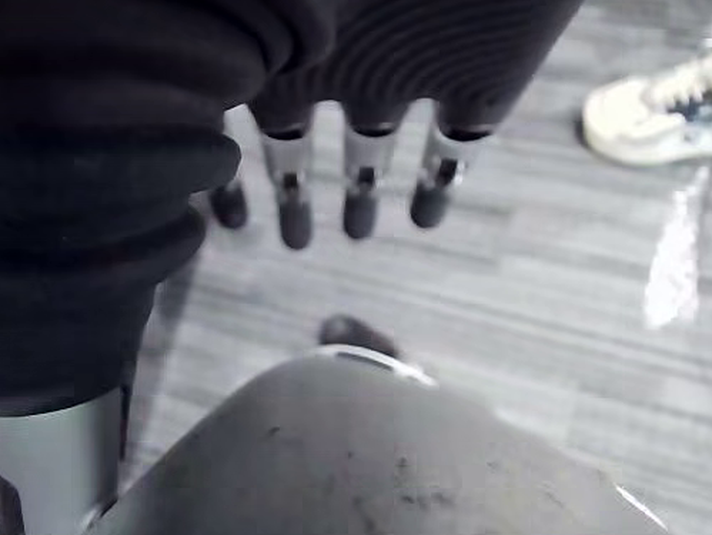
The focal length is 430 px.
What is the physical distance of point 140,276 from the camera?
0.048m

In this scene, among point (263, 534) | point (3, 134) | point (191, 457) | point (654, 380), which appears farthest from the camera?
point (654, 380)

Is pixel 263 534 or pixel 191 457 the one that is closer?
pixel 263 534

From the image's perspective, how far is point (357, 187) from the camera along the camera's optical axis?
0.170 m

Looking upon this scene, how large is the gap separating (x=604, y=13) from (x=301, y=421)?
709 millimetres

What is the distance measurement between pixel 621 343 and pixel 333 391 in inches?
20.67

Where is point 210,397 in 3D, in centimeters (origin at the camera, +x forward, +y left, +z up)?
(57.1, 19.9, -17.8)

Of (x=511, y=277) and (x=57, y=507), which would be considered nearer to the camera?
(x=57, y=507)

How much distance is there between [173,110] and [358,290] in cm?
53.1

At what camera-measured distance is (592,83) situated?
582 mm

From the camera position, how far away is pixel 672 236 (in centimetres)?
53.1

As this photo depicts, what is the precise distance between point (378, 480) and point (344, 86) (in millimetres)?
67

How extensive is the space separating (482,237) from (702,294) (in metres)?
0.251

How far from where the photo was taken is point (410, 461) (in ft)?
0.256

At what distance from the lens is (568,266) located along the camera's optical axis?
21.33 inches

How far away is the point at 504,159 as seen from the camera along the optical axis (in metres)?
0.579

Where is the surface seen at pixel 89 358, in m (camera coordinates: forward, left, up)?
(0.053, 0.034, -0.012)

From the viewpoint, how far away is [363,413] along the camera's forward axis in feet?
0.300

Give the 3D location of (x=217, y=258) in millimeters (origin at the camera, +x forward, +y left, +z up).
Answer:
(610, 198, 12)

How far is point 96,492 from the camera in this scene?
66mm

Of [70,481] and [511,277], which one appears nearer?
[70,481]

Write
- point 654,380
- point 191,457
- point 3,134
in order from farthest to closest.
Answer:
point 654,380, point 191,457, point 3,134
